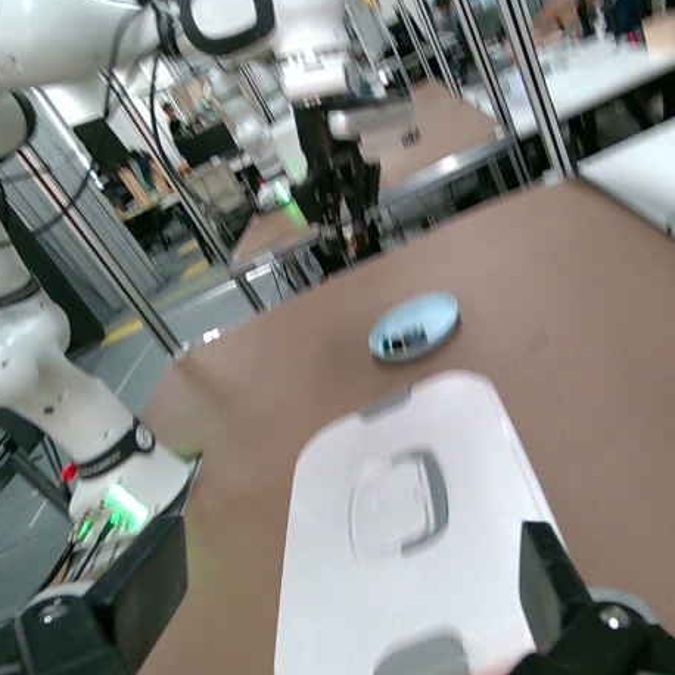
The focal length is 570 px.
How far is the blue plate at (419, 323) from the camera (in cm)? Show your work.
Physical size ≈ 17.9 cm
Edge pixels: (372, 349), (457, 306)
Size in pixels = √((457 − 372)² + (349 − 306)²) = 95 px
Distance = focal length × physical size / size in pixels = 570 × 17.9 / 95 = 107.4 cm
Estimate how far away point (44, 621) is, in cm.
10.2
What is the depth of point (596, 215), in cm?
118.0
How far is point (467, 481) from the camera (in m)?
0.503
